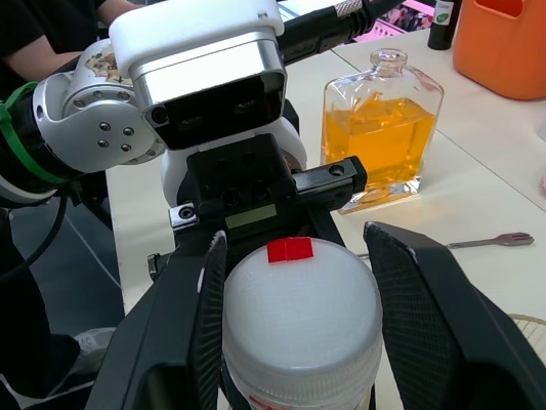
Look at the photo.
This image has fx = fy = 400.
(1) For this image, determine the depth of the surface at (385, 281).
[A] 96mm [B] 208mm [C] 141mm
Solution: [A] 96mm
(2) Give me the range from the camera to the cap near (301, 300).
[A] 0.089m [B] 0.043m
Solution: [A] 0.089m
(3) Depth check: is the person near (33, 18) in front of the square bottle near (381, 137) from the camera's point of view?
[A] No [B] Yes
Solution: [A] No
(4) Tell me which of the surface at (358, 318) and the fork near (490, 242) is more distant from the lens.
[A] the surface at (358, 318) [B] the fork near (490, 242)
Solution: [B] the fork near (490, 242)
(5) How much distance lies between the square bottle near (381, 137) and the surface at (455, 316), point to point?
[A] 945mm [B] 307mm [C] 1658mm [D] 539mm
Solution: [B] 307mm
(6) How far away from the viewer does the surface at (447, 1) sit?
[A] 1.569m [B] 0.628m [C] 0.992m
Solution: [B] 0.628m
